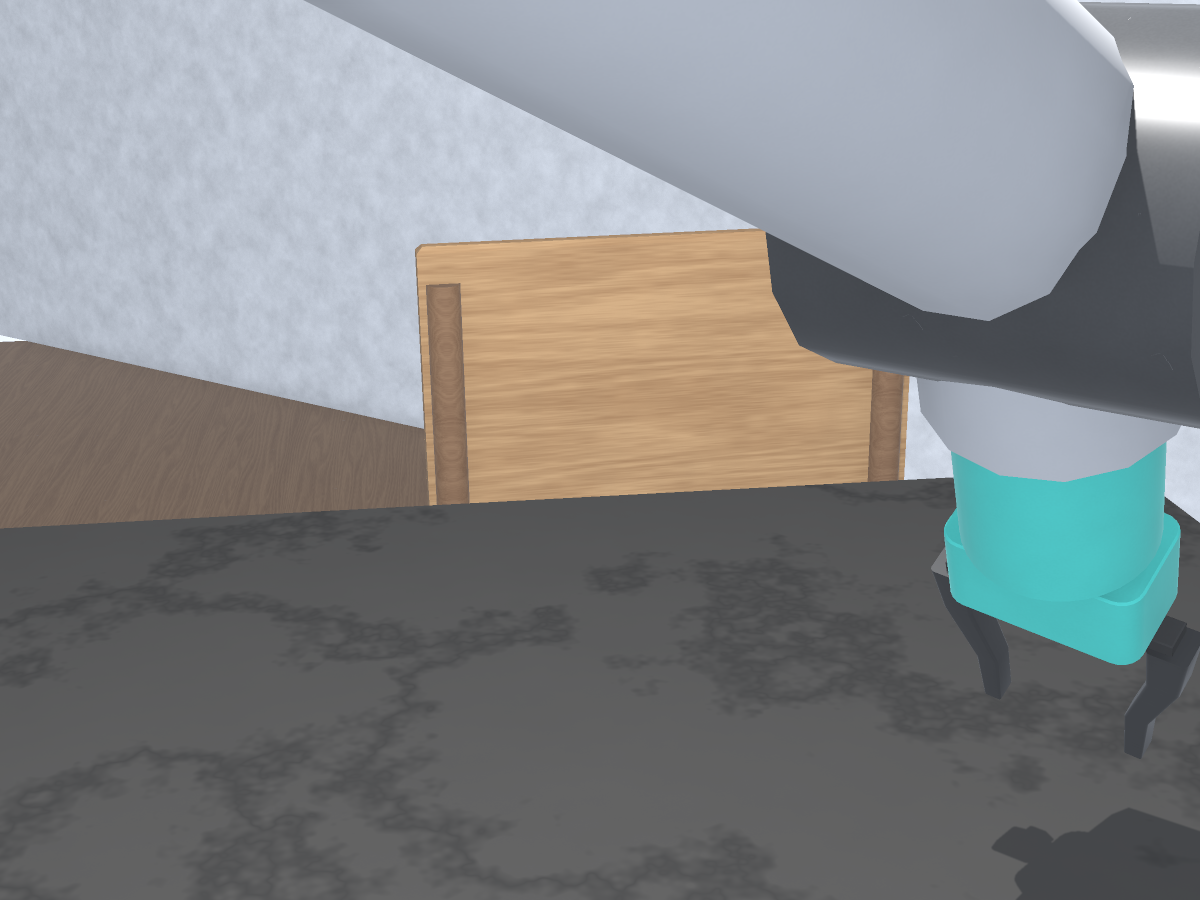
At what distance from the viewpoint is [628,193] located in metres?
3.055

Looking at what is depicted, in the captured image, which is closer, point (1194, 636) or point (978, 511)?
point (978, 511)

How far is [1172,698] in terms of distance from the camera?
1.797 feet

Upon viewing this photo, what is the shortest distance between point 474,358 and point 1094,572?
2.727 feet

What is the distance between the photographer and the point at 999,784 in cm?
71.7

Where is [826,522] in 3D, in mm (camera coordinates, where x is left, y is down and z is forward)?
(-150, 48, 1030)

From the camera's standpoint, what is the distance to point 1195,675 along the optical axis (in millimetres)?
817

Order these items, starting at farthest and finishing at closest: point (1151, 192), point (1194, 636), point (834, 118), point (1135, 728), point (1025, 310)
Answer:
point (1135, 728), point (1194, 636), point (1025, 310), point (1151, 192), point (834, 118)

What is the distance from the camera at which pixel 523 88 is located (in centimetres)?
26.6

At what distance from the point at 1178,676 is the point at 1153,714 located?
3.4 cm

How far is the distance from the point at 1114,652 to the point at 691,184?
287 mm

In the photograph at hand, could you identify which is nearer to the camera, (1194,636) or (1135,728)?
(1194,636)

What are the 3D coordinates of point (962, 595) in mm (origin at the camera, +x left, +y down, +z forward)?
(-129, 52, 555)

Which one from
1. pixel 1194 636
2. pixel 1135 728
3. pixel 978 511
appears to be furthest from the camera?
pixel 1135 728

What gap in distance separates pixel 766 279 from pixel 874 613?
46.8 cm

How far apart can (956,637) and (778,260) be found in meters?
0.485

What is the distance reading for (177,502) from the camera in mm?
3122

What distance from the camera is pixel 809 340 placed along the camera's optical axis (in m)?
0.448

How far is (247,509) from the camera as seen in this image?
307.9 centimetres

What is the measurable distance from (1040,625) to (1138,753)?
0.090 m

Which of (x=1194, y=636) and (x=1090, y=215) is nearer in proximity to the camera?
(x=1090, y=215)

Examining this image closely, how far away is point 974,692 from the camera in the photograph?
31.58 inches

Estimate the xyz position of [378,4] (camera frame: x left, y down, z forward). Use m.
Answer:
(0.033, -0.067, 0.235)
